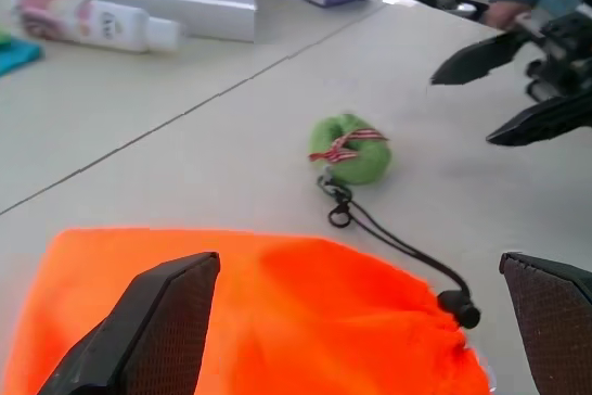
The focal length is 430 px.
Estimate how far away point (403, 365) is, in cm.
16.8
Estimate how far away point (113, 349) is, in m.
0.062
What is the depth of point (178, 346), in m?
0.078
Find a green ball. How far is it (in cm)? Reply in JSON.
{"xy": [364, 169], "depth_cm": 29.3}
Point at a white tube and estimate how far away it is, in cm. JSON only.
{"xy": [49, 15], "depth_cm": 37.0}
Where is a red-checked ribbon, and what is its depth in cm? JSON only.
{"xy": [338, 154], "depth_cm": 29.1}
